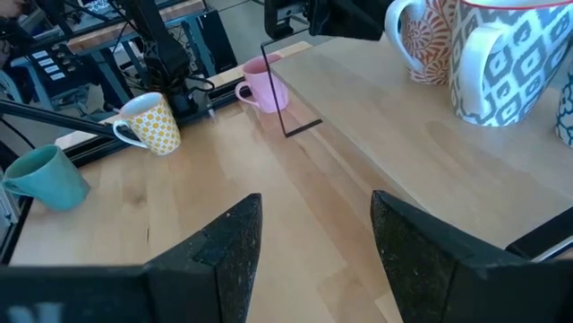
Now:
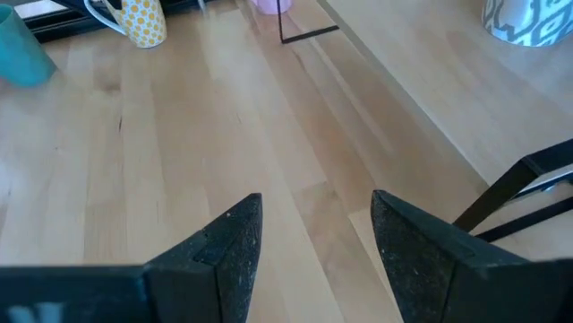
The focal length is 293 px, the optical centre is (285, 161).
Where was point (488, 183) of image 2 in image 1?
hidden
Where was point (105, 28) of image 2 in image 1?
[129, 146]
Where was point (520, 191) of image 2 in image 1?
hidden
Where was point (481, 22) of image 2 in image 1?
[452, 112]
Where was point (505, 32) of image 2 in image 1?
[473, 118]
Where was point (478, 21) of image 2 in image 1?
[450, 111]
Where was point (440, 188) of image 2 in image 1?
hidden
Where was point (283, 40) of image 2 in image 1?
[286, 134]
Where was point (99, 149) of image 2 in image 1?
[130, 261]
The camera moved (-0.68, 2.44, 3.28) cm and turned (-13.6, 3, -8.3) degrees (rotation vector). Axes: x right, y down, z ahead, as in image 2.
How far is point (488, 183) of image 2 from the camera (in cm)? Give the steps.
Match in image 1: hidden, so can't triangulate
Depth by eye ≈ 16.5 cm
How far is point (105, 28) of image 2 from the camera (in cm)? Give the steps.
Match in image 1: (129, 146)
Lens distortion: small
With the camera's turn undone = (129, 146) rotated by (13.6, -3, 8.3) degrees = (109, 47)
Parallax in y = 47 - 28 = 19 px
Pixels from centre = 47 - 161 = -114 px
Depth = (focal length * move down - pixels from centre * move ahead) / parallax = (293 * 2.44 - (-114) * 3.28) / 19 = (714.92 - (-373.92)) / 19 = 1088.84 / 19 = 57.3 cm
